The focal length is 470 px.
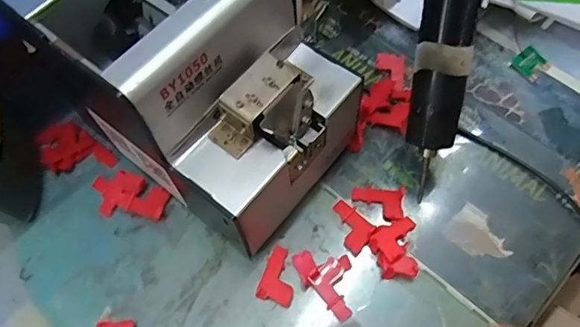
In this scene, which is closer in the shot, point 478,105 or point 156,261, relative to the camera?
point 156,261

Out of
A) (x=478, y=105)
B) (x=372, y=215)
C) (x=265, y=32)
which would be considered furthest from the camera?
(x=478, y=105)

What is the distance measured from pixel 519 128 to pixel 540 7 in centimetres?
10.0

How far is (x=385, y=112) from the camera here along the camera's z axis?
38.0 centimetres

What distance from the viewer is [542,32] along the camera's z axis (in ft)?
1.314

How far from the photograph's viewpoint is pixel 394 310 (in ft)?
1.024

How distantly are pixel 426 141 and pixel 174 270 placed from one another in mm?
197

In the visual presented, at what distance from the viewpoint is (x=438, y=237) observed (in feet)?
1.090

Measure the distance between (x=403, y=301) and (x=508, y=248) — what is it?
8.4 cm

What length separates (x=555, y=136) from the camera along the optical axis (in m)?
0.364

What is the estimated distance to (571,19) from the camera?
14.73 inches

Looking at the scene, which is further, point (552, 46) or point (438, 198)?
point (552, 46)

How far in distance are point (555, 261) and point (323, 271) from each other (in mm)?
161

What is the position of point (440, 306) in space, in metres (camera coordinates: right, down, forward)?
(0.100, 0.095, 0.310)

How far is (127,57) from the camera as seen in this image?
0.228 meters

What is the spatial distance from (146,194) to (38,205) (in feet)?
0.280

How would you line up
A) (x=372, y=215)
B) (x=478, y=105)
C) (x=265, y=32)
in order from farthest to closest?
1. (x=478, y=105)
2. (x=372, y=215)
3. (x=265, y=32)

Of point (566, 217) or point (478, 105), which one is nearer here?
point (566, 217)

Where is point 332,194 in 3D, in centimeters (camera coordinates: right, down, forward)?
(3.2, 2.3, 35.1)

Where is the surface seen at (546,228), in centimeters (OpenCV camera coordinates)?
(18.2, 4.6, 33.3)

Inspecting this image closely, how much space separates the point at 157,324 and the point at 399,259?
0.168 metres

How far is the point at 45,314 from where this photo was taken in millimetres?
319

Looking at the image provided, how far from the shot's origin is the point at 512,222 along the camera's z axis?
335 millimetres
